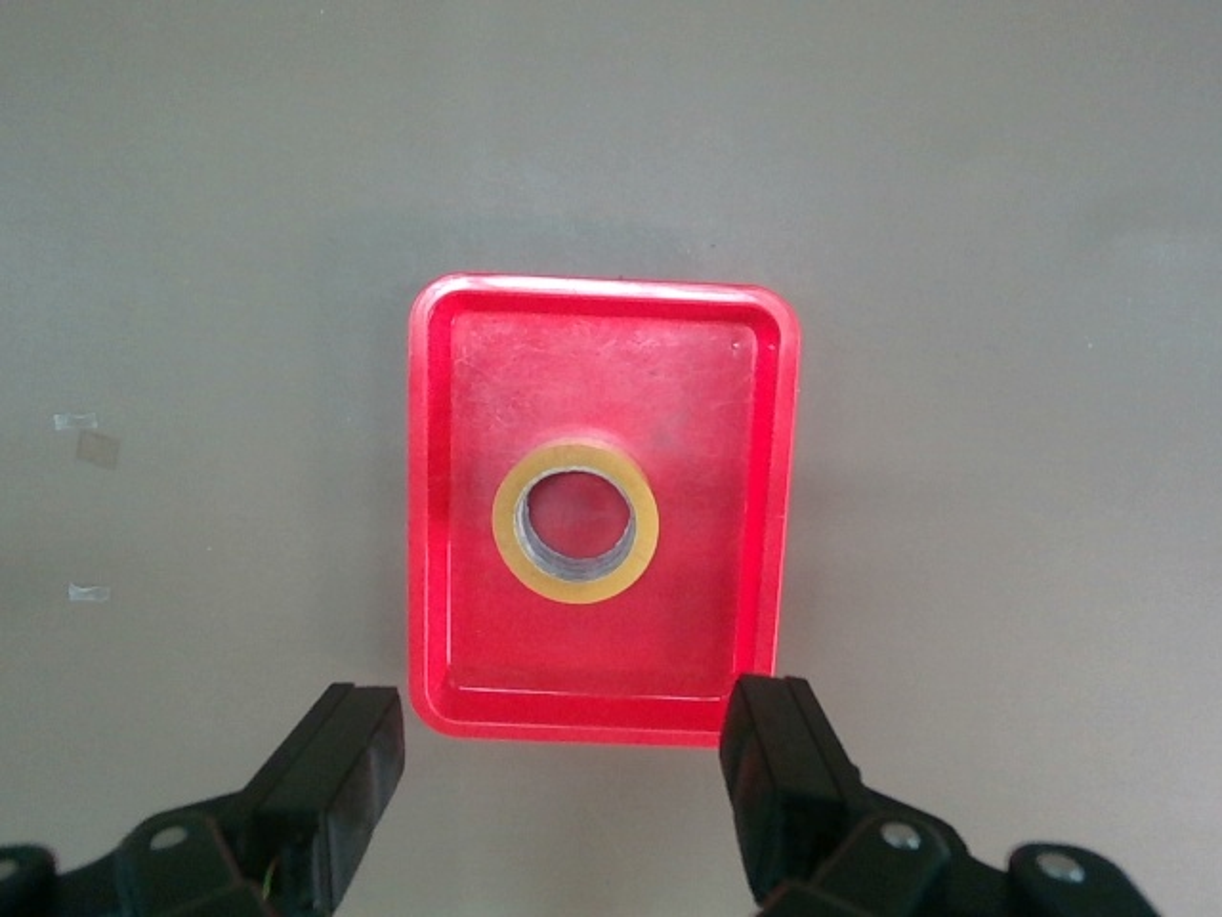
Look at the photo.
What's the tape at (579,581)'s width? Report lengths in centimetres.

11.3 centimetres

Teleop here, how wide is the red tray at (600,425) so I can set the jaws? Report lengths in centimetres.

26.7 centimetres

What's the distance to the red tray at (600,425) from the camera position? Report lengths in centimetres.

53.9 centimetres

